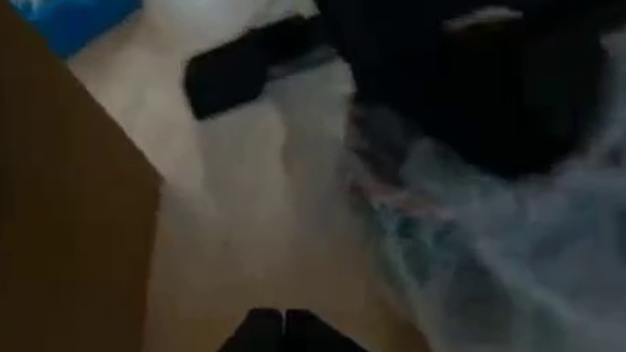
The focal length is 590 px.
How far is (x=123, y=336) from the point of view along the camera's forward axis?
31.1cm

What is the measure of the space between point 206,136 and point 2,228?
196 mm

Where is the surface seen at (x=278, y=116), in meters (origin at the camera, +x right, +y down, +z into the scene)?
(-0.025, -0.040, 0.405)

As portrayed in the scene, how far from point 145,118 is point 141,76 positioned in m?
0.06

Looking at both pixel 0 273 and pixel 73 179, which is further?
pixel 73 179

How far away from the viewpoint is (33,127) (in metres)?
0.28

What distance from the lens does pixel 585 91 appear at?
20.3cm

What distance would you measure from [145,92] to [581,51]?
364mm

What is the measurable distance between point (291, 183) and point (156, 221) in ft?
0.32

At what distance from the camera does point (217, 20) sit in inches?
19.82

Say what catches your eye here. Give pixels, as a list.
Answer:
- wrap (581, 248)

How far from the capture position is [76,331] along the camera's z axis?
27.3 centimetres

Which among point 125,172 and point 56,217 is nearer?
point 56,217

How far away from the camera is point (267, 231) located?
0.35 m

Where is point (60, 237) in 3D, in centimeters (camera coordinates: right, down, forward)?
(-12.7, 3.0, 27.7)

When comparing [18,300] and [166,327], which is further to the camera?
[166,327]

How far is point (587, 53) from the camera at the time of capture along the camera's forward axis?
7.66 inches

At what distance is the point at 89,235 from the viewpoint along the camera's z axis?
303mm
